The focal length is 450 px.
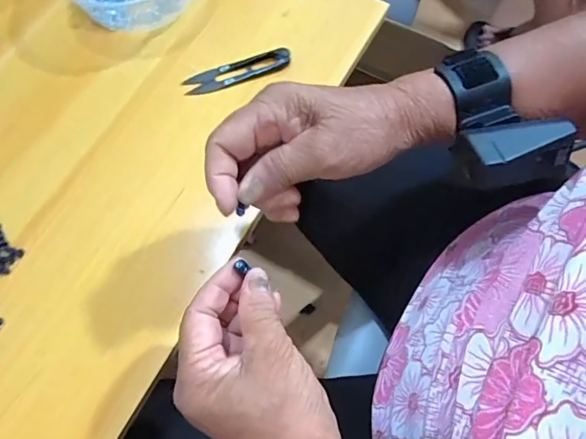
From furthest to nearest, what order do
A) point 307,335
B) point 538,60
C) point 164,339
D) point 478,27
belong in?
1. point 478,27
2. point 307,335
3. point 164,339
4. point 538,60

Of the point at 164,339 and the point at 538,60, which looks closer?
the point at 538,60

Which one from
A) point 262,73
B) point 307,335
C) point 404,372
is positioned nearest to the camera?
point 404,372

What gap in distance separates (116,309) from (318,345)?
0.525 metres

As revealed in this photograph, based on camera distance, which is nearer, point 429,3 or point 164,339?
point 164,339

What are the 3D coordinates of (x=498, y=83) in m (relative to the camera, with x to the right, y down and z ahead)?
(0.122, -0.081, 0.266)

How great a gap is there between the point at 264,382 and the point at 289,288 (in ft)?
2.031

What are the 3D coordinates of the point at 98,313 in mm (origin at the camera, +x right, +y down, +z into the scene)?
(-151, 73, 349)

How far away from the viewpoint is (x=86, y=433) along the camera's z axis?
0.321m

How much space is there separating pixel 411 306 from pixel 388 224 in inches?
4.24

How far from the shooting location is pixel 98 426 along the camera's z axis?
32.3 cm

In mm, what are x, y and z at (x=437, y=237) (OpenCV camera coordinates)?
(133, 17, 414)

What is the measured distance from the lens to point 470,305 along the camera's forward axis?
0.270m

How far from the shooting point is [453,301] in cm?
29.1

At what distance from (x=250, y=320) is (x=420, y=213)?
8.67 inches

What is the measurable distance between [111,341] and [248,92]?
0.242 metres

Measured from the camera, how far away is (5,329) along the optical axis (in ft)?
1.133

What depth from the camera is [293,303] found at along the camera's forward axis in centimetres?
84.4

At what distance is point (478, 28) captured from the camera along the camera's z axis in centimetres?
106.3

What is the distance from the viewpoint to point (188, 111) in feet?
1.332

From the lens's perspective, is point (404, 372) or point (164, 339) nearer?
point (404, 372)

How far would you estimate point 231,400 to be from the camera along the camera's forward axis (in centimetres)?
23.1

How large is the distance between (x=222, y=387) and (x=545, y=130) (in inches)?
9.01
